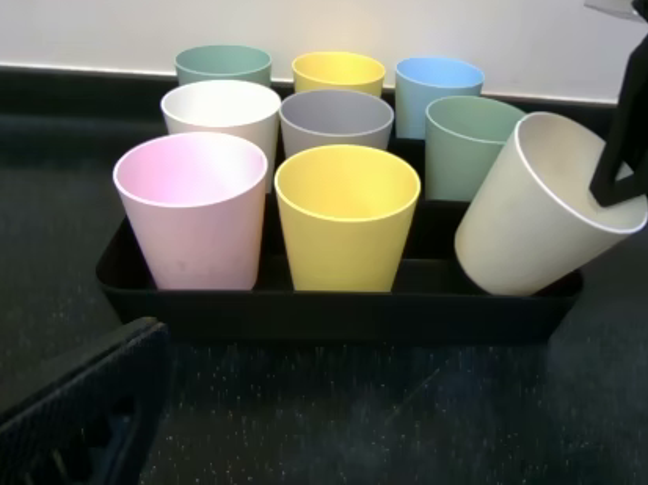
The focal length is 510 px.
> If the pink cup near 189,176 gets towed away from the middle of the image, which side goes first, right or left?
left
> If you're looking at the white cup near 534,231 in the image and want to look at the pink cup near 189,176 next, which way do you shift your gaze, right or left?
left
